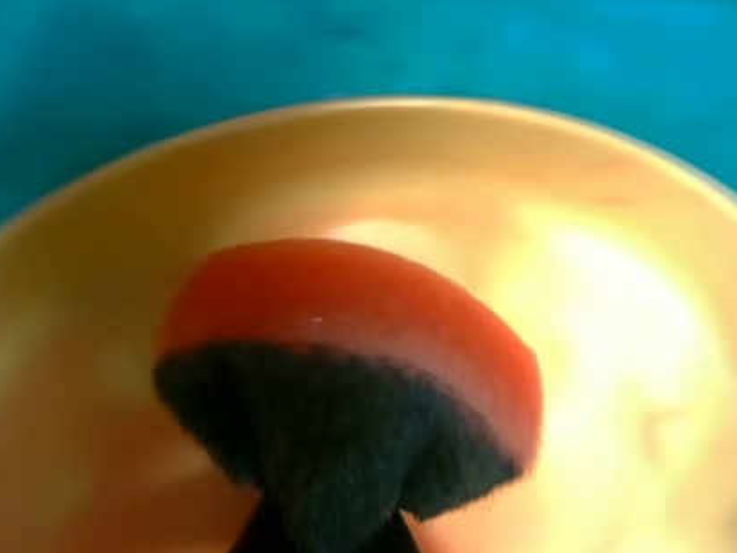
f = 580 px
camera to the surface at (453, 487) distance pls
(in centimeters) I'd estimate 9.7 centimeters.
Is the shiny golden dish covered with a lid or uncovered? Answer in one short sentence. The golden dish is uncovered.
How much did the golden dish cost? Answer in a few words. Can't tell from the photo.
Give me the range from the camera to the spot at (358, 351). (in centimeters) Looks like 9.0 centimeters.
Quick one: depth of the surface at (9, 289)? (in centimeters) Approximately 8.8 centimeters.
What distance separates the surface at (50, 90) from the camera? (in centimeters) It's roughly 8.6 centimeters from the lens.
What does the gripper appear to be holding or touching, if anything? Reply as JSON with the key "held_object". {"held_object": "a curved item with a smooth red-orange top and a dark, fuzzy underside"}
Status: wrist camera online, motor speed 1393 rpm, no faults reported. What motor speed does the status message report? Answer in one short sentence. The reported motor speed is 1393 rpm.
